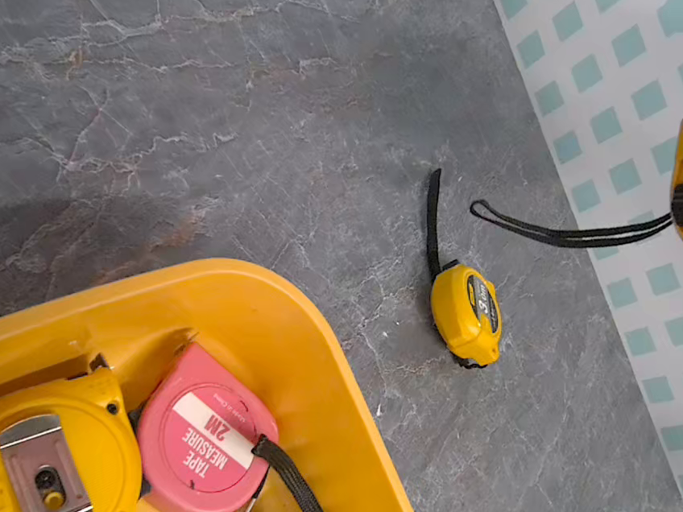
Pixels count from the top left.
**Is the pink tape measure's width under 4 inches? True or false?**
True.

**How far off is the pink tape measure from whoever took this picture?**
8.9 inches.

**What is the direct line distance between the black strap @ (x=268, y=450) and the pink tape measure @ (x=204, y=419)?**
1.2 inches.

**Find the distance between the black strap @ (x=268, y=450) and the camera.**
8.9 inches.

